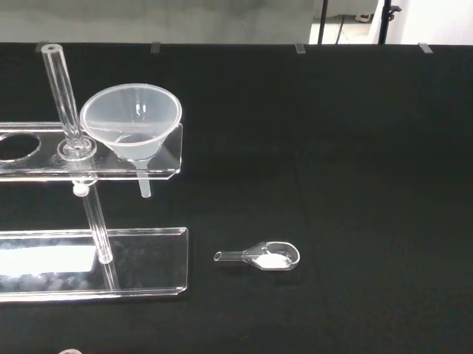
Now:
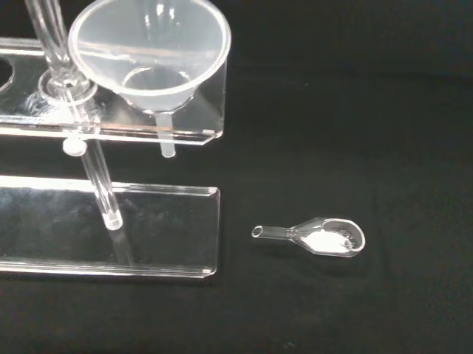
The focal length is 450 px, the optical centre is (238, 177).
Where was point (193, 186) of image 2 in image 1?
[167, 228]
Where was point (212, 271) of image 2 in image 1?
[183, 288]
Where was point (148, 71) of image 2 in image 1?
[130, 136]
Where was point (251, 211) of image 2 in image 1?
[213, 243]
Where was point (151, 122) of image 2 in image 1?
[132, 167]
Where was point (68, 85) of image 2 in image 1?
[77, 148]
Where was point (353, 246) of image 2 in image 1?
[291, 262]
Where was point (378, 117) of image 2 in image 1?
[309, 169]
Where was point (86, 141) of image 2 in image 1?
[89, 187]
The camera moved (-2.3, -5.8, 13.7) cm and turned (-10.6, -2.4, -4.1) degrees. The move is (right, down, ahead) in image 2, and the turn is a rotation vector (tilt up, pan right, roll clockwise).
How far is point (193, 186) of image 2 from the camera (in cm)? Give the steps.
Match in image 1: (167, 228)
Lens distortion: small
Without the rotation = (167, 228) rotated by (10.6, 2.4, 4.1) degrees = (186, 140)
Shift in y = 140 − 186 = -46 px
Pixels from centre = 140 − 177 = -37 px
Depth = (focal length × move down − pixels from centre × move ahead) / shift = (450 × (-5.8) − (-37) × 13.7) / (-46) = (-2610 − (-506.9)) / (-46) = -2103.1 / (-46) = 45.7 cm
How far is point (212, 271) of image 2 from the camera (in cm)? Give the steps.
Match in image 1: (183, 288)
Lens distortion: small
Without the rotation = (183, 288) rotated by (10.6, 2.4, 4.1) degrees = (199, 199)
Shift in y = 199 − 271 = -72 px
Pixels from centre = 199 − 177 = 22 px
Depth = (focal length × move down − pixels from centre × move ahead) / shift = (450 × (-5.8) − 22 × 13.7) / (-72) = (-2610 − 301.4) / (-72) = -2911.4 / (-72) = 40.4 cm
